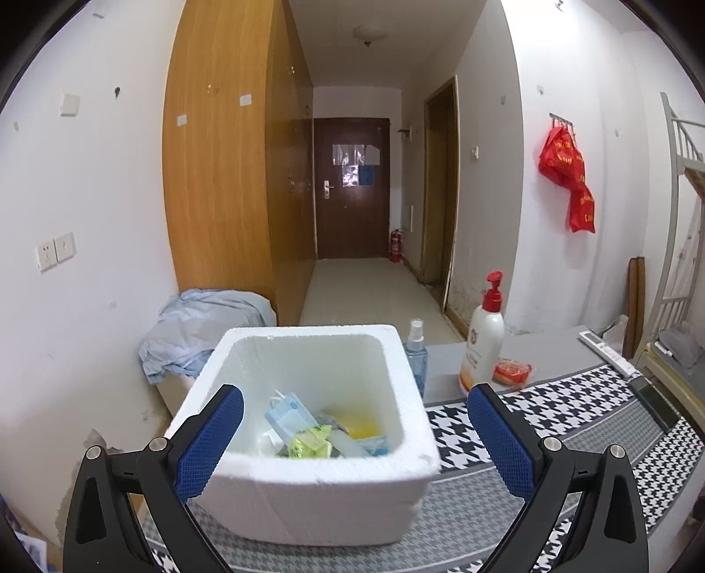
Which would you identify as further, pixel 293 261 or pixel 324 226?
pixel 324 226

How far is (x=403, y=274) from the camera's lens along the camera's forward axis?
3.248 meters

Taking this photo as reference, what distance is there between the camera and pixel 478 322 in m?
0.350

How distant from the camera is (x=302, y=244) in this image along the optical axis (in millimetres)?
2416

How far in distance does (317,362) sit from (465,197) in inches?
75.09

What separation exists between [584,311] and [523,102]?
1446mm

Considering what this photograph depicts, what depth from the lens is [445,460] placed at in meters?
0.288

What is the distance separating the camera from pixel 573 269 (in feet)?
4.246

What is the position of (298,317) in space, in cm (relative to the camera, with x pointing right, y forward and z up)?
(-44.3, 213.3, -8.6)

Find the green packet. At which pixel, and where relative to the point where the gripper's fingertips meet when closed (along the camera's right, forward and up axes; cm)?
(311, 443), offset (-4.1, 10.1, -9.5)

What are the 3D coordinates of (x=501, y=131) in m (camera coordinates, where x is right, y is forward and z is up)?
(0.841, 1.144, 1.005)

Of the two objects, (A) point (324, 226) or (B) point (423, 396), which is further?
(A) point (324, 226)

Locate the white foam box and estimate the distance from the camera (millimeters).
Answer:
(309,489), 126 millimeters

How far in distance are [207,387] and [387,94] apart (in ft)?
13.441

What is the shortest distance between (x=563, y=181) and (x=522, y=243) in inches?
17.58

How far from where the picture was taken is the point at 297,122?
1902 millimetres

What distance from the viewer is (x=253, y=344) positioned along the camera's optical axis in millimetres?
266

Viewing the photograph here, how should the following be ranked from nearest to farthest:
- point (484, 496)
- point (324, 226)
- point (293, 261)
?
1. point (484, 496)
2. point (293, 261)
3. point (324, 226)

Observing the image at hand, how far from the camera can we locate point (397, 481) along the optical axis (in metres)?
0.126

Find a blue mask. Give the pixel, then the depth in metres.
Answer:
(287, 412), 0.249 metres
